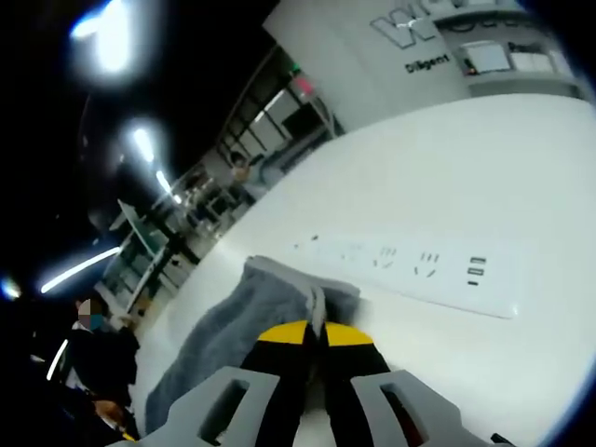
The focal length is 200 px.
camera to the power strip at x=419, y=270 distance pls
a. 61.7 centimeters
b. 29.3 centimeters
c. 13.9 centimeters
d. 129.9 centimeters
c
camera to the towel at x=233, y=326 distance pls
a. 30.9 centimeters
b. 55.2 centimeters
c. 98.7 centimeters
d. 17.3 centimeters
d
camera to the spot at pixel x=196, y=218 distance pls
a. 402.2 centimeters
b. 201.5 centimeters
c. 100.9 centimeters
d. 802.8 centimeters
a
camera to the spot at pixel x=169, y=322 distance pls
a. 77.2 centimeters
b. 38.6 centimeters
b
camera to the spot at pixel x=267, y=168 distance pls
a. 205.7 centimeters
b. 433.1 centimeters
a
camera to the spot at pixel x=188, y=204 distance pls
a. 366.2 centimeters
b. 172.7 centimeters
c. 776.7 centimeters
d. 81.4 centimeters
a
